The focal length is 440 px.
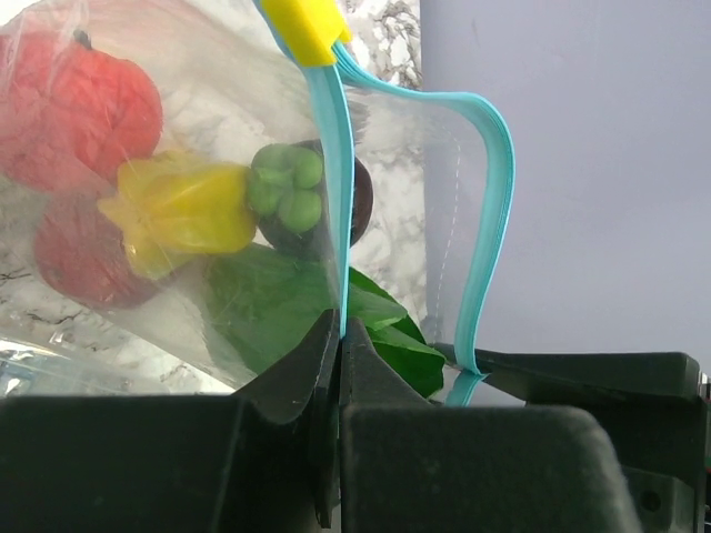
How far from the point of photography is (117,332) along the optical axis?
31.1cm

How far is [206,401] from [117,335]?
0.324 m

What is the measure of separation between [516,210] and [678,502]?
0.576 meters

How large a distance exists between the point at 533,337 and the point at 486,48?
1.537ft

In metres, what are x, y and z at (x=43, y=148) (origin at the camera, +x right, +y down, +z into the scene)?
(-0.164, -0.064, 0.224)

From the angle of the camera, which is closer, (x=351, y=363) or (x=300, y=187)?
(x=351, y=363)

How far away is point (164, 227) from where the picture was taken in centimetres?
20.2

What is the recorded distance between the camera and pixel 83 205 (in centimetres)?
23.2

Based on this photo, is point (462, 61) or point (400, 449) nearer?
point (400, 449)

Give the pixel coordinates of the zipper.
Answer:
(337, 168)

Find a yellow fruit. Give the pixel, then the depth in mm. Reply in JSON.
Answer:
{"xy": [182, 211], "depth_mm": 198}

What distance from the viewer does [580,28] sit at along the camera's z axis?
0.572 metres

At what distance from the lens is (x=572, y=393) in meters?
0.211

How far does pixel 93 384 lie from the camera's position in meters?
0.296

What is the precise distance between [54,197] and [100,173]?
3.2cm

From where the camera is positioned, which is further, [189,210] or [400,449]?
[189,210]

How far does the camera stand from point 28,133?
0.724 feet

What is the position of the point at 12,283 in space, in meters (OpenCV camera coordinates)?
(-0.205, 0.007, 0.255)

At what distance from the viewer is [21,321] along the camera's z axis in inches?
10.23
